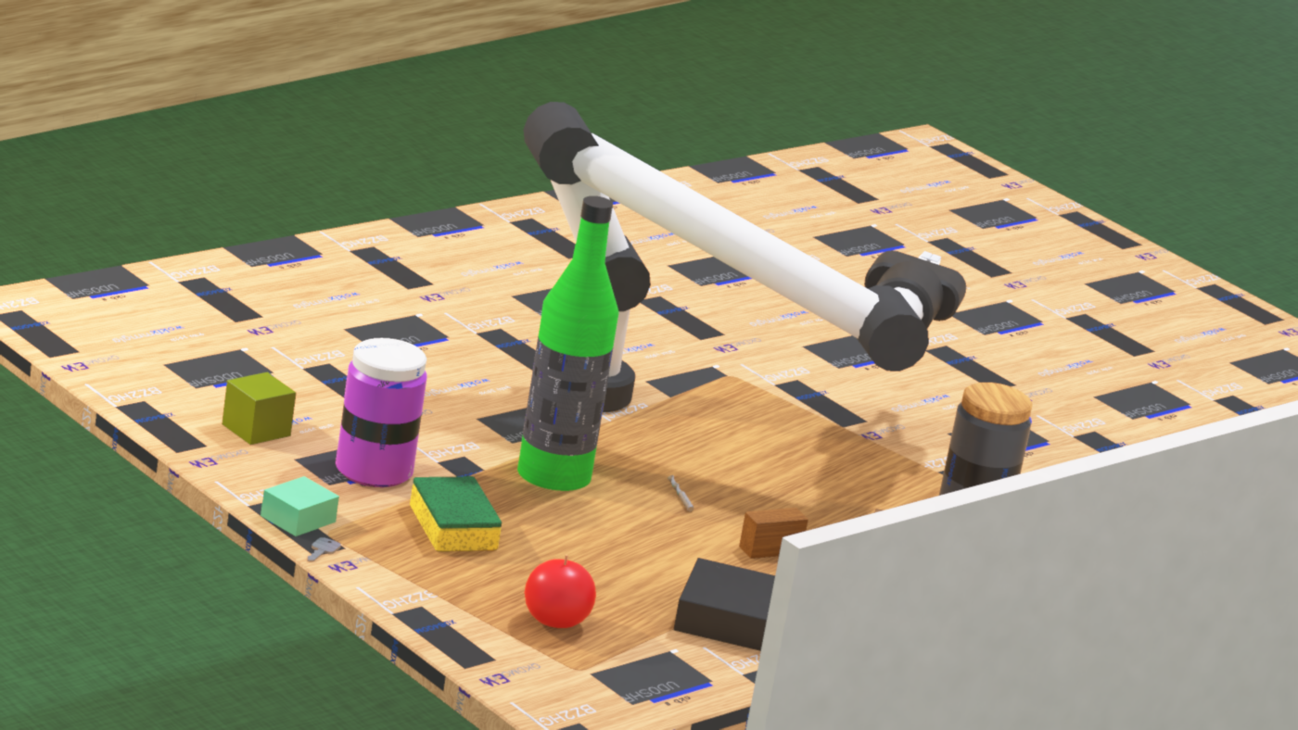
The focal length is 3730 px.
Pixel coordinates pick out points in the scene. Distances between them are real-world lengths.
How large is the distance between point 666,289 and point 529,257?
16.3 cm

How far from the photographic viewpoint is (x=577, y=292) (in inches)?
144.97

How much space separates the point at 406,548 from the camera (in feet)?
11.794

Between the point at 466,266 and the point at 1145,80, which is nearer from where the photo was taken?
the point at 466,266

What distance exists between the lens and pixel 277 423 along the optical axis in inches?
147.96

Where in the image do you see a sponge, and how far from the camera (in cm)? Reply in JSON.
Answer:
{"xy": [455, 513], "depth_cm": 360.8}

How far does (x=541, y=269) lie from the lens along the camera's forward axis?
14.000 ft

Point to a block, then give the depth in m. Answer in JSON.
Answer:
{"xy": [769, 531], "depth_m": 3.683}

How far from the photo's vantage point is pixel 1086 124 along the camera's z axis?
7.104 meters

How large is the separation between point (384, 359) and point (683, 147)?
3.042 metres

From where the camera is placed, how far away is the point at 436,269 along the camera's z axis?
13.847 feet

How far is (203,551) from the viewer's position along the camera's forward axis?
16.451 ft

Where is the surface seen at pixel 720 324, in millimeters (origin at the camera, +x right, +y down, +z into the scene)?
(81, -45, 4202)

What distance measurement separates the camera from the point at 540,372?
3.722 m

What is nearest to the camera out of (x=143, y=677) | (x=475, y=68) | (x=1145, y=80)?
(x=143, y=677)

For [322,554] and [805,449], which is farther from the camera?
[805,449]

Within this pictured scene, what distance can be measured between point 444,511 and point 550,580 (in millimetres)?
186

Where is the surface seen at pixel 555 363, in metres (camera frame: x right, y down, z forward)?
(-0.092, -0.001, 3.705)

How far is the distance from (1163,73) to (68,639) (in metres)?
3.359
